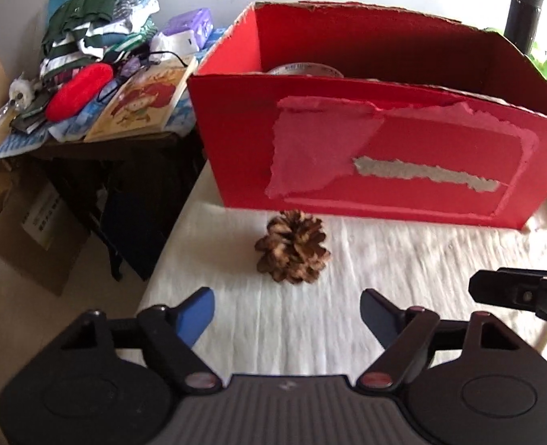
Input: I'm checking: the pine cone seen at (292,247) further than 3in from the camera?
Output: yes
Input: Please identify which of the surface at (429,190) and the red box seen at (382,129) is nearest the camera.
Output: red box seen at (382,129)
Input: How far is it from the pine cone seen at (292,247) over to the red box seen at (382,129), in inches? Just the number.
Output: 3.8
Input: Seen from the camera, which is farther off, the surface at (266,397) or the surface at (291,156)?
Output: surface at (291,156)
